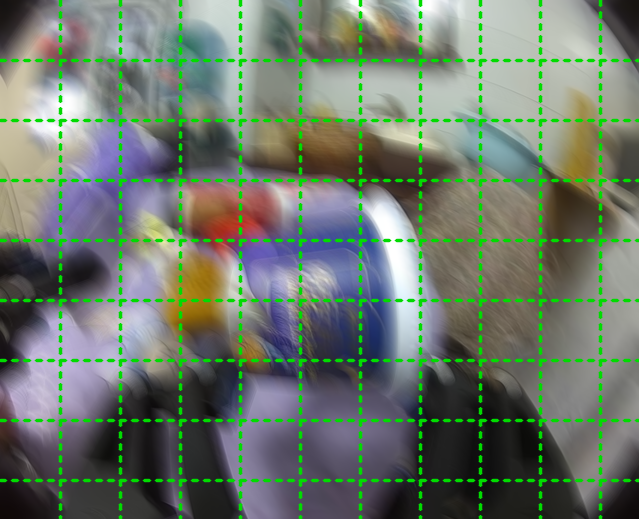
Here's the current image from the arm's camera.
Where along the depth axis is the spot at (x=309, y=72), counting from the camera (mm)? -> It's about 1036 millimetres away.
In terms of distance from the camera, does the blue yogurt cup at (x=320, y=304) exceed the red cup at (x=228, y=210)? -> no
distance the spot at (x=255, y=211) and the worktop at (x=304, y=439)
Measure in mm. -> It comes to 286 millimetres.
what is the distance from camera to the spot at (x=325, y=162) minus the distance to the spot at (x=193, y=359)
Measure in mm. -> 634 millimetres more distance.
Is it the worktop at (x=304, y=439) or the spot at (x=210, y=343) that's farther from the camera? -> The spot at (x=210, y=343) is further.
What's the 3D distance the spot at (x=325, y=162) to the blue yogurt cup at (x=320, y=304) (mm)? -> Roughly 833 millimetres.
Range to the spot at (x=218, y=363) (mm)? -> 74 millimetres or so.
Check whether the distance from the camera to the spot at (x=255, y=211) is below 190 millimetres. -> no
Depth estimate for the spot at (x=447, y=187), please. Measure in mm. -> Looks like 596 millimetres.
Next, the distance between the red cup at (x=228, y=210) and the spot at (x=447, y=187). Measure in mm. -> I get 571 millimetres.
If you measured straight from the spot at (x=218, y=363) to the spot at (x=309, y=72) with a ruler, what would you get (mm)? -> Roughly 1406 millimetres.
